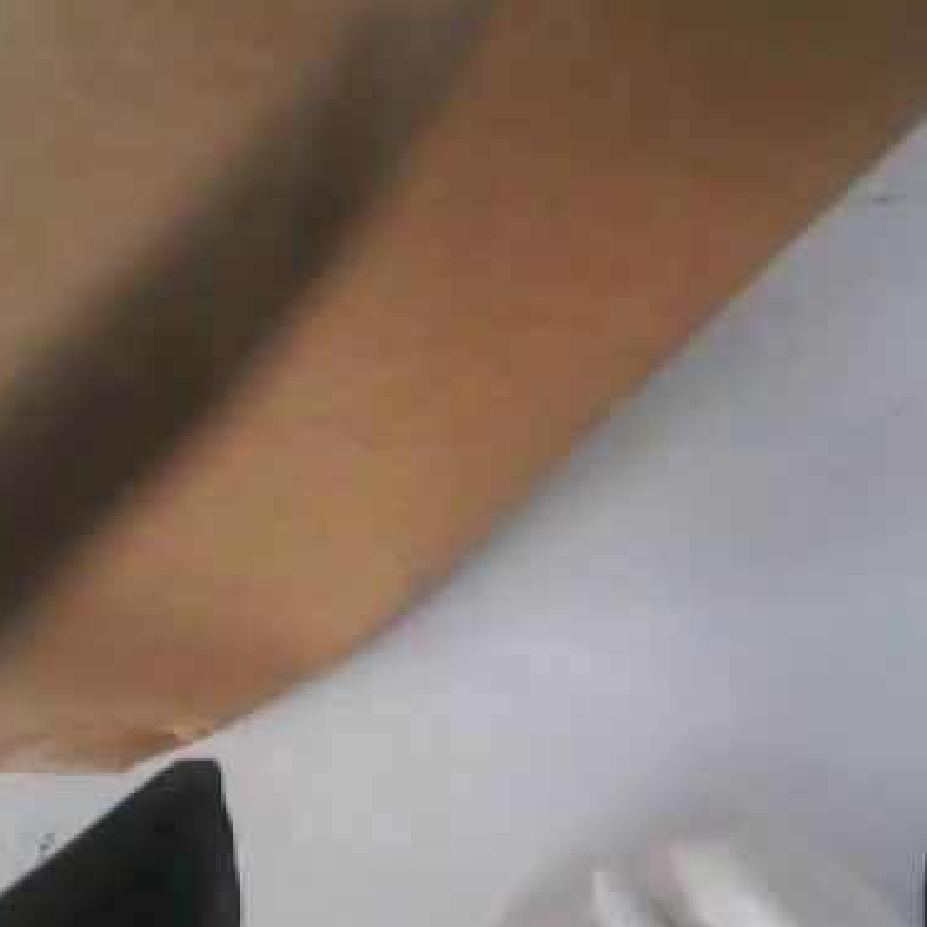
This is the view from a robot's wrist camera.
Operator: Sideways adjustment for the brown paper bag located at (638,135)? Use centimeters.
Robot: Right by 0.4 centimetres
Operator: wrist view, how much up or down to line the jaws with the brown paper bag located at (638,135)? Use centimeters.
Robot: Up by 6.6 centimetres
Operator: From the fingertips, how far forward (along the gripper axis) is the brown paper bag located at (638,135)? Use centimeters.
Robot: 0.5 centimetres
